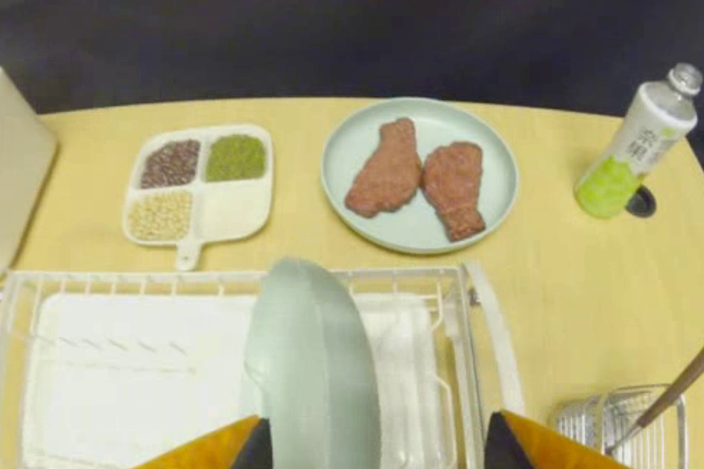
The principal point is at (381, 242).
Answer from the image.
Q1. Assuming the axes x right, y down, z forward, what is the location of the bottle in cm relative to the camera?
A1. (24.2, -12.5, 33.7)

